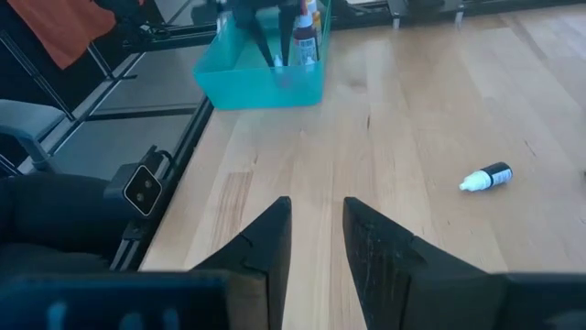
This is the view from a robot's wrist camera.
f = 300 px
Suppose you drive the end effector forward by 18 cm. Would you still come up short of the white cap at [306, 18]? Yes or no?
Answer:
yes
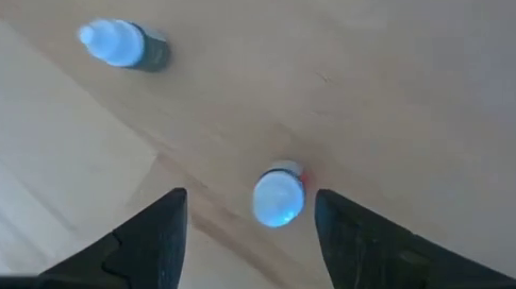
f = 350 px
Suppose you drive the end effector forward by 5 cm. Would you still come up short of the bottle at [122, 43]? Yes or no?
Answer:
no
